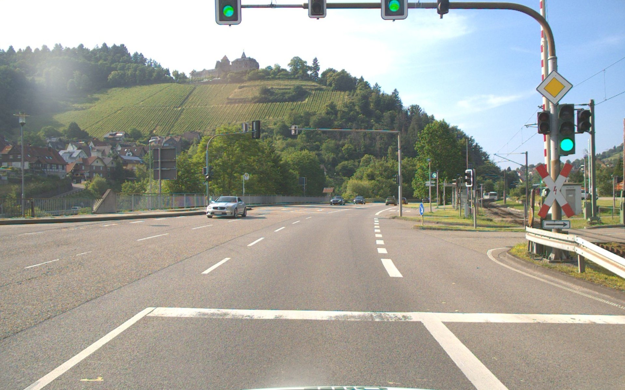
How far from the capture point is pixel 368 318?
6.49m

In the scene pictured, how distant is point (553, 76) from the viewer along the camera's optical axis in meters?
12.6

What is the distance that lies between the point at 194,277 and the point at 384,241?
1010 cm

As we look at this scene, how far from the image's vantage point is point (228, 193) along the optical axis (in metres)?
64.7

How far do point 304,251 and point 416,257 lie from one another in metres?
3.06

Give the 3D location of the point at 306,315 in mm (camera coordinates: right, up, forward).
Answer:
(-149, -1511, 6736)

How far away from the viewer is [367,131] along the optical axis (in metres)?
38.2

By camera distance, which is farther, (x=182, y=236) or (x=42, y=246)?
(x=182, y=236)

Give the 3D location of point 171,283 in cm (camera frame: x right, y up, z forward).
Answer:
(-247, -148, 885)

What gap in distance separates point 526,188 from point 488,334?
68.6m

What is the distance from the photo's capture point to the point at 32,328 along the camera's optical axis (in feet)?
19.1

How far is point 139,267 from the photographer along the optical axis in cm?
1060

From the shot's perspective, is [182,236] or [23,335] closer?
[23,335]

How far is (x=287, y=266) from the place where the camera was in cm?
1136

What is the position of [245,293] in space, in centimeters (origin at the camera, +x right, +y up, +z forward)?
(-111, -151, 818)

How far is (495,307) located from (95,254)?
920 centimetres

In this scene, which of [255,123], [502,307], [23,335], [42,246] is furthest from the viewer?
[255,123]

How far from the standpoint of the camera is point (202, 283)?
9.00 m

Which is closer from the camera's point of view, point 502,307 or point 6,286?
point 502,307

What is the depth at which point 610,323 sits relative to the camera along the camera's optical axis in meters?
6.62

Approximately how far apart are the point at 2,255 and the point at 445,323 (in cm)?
1017

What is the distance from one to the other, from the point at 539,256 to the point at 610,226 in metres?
19.3

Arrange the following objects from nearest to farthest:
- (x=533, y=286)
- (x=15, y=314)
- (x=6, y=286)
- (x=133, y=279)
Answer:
(x=15, y=314) < (x=6, y=286) < (x=133, y=279) < (x=533, y=286)
